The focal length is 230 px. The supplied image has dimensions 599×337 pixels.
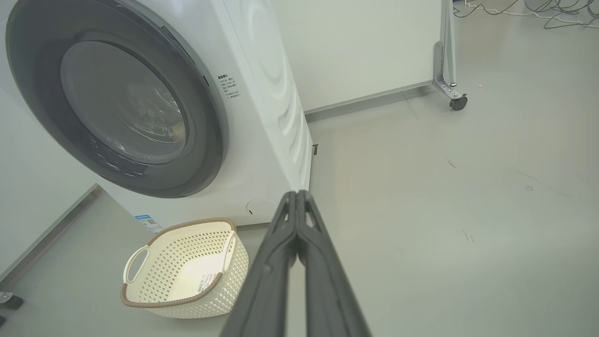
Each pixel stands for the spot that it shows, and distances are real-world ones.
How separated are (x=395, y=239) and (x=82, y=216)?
1.634 m

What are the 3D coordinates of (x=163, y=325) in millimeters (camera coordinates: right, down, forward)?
(-362, 418, 609)

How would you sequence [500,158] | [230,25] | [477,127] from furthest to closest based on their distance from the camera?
[477,127] → [500,158] → [230,25]

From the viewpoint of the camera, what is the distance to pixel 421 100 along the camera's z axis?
1.067 metres

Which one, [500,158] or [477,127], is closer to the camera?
[500,158]

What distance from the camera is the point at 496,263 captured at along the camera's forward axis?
1.581 ft

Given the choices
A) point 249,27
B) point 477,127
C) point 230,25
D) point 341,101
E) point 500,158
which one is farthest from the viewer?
point 341,101

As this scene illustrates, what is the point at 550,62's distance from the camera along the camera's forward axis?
100.8cm

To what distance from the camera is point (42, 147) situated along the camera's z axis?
1.136 m

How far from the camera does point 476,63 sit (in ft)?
3.903

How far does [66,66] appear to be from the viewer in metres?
0.472

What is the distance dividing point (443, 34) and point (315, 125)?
0.659m

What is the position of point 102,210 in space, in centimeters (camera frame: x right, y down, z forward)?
(-107.4, 22.7, 124.7)

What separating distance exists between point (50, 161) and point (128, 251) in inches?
30.81

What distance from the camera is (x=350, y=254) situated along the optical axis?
602 millimetres

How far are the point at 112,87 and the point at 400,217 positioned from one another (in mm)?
794

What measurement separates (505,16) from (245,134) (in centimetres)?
220.8

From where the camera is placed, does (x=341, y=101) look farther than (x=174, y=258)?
Yes

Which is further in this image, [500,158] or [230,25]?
[500,158]

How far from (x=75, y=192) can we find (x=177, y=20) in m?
1.413

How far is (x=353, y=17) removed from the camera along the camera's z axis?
0.904 meters

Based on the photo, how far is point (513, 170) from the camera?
0.642 meters

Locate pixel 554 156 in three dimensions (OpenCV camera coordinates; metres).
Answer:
(0.733, -0.037, 0.632)
